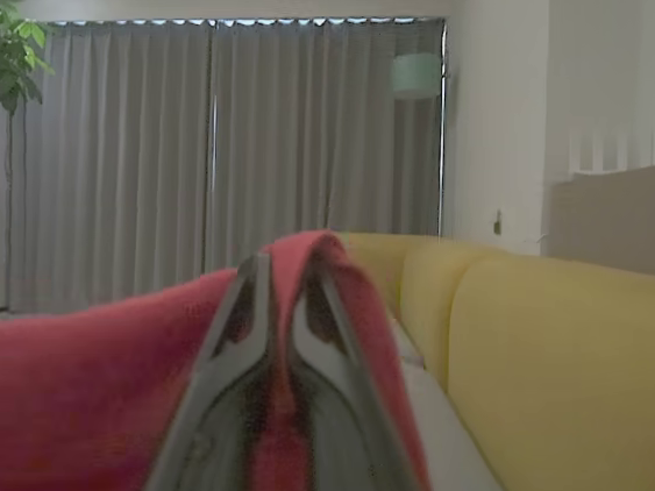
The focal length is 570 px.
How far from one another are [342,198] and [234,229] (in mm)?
772

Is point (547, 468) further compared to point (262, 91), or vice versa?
point (262, 91)

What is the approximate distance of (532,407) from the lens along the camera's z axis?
36.12 inches

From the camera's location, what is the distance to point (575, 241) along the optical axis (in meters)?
1.63

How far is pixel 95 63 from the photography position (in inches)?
153.47

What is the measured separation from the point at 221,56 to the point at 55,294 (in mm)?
2076

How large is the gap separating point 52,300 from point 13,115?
4.505 ft

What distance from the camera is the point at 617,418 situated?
65.4 centimetres

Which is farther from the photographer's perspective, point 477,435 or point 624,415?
point 477,435

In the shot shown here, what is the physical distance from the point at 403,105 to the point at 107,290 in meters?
2.39

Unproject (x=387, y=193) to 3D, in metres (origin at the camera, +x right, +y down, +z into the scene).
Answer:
(0.396, -0.349, 3.863)

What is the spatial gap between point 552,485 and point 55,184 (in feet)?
12.94

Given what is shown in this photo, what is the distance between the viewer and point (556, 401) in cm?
82.5

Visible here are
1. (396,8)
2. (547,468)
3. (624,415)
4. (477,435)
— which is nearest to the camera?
(624,415)

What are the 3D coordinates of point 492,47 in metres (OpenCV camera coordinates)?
(0.720, -0.873, 2.549)

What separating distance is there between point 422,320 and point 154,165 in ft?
8.52

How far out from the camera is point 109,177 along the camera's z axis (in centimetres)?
393.3

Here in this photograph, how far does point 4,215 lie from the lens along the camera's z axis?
3.93 metres

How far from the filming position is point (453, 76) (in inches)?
136.11

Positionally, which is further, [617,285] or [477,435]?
[477,435]

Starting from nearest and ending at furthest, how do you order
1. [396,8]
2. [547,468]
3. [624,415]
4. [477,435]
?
[624,415] → [547,468] → [477,435] → [396,8]

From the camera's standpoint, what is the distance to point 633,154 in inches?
70.46

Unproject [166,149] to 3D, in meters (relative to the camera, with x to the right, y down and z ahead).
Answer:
(-1.127, -0.675, 3.908)
